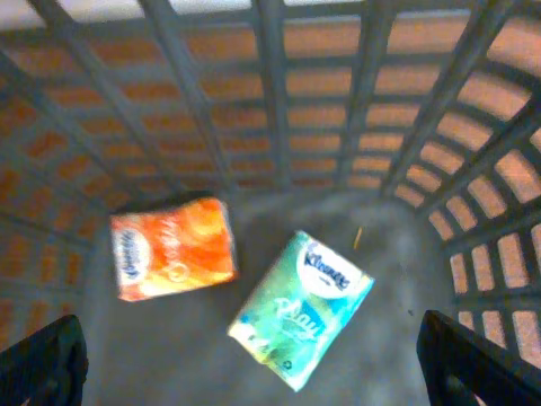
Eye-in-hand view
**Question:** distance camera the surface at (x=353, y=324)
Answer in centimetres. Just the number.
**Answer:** 22.8

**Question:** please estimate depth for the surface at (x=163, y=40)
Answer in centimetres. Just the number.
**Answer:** 12.5

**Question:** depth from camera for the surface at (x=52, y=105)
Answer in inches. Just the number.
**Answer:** 6.2

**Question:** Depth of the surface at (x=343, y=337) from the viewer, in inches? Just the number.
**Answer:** 8.9

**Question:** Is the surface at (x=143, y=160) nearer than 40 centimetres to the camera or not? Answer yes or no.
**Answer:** Yes.

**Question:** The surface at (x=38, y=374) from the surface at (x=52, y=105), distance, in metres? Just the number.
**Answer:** 0.125

